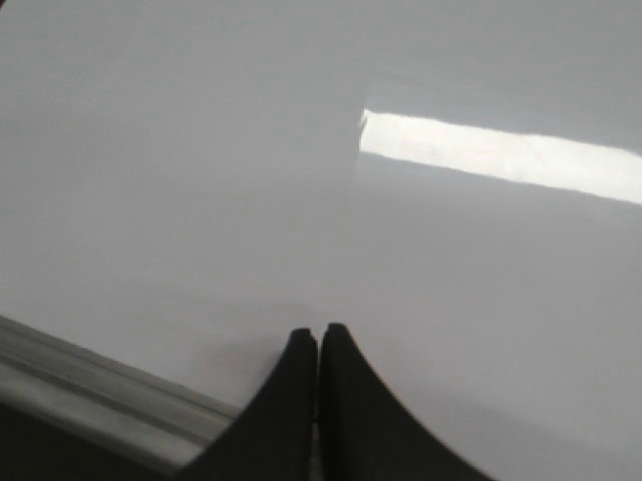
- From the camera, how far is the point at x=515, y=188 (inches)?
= 6.1
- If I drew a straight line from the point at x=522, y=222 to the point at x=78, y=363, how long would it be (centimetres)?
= 13.8
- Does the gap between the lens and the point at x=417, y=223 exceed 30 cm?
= No
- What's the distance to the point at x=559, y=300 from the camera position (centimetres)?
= 14.2
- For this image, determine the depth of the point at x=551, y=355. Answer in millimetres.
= 138
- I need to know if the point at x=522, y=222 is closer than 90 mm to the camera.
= No
